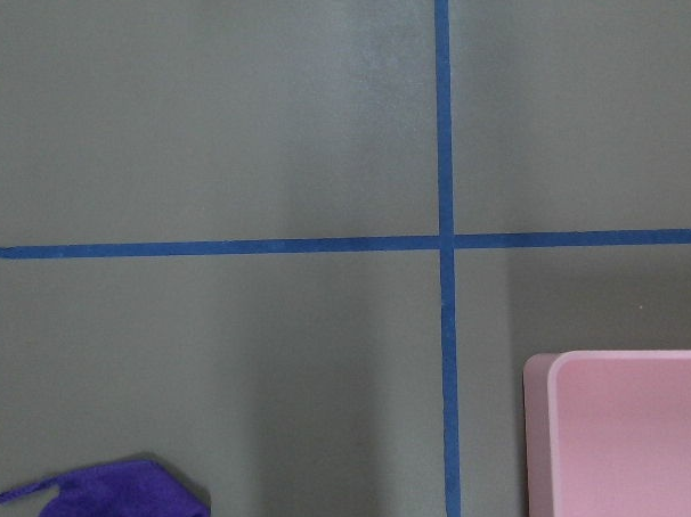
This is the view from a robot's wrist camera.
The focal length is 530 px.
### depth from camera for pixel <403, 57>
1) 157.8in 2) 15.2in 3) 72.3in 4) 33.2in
2)

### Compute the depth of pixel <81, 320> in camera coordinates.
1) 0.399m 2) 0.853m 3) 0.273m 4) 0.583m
1)

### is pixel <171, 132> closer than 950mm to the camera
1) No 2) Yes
2)

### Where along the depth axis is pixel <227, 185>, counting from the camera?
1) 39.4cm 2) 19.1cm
1)

